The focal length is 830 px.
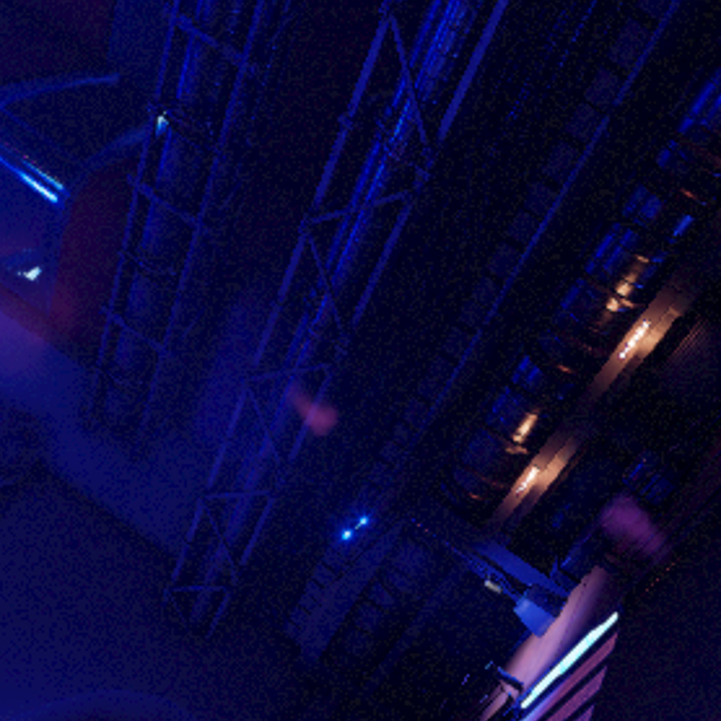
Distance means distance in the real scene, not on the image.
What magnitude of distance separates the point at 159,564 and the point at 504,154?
67.0 feet

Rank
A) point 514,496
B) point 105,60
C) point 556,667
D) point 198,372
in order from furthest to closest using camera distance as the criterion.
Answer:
point 105,60
point 198,372
point 514,496
point 556,667

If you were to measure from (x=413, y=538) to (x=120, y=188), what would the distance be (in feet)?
53.5

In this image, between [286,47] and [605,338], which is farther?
[286,47]

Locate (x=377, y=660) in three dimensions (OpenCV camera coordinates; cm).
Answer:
(67, 1067, 2840)

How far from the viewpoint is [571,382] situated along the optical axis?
20.1 meters

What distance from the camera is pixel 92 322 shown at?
32820 millimetres

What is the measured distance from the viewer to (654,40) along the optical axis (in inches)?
472

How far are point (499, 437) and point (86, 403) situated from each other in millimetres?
17776

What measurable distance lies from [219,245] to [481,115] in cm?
1144

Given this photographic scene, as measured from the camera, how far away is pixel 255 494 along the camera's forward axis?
2426 centimetres

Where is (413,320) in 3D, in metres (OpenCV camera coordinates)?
(1.54, -0.97, 22.57)

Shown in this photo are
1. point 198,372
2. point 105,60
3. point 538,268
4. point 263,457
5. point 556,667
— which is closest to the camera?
point 538,268

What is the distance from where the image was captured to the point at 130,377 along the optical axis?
3030cm

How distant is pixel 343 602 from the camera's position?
87.9 feet

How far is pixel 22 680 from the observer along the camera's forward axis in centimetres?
2621

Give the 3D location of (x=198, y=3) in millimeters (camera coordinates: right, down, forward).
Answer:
(-3927, -8879, 23024)

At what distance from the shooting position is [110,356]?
33.2 meters

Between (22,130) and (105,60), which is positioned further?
(105,60)

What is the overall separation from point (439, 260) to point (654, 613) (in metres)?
9.70

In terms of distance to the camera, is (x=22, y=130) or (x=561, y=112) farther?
(x=22, y=130)

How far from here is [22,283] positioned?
3404cm

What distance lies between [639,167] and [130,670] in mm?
22127
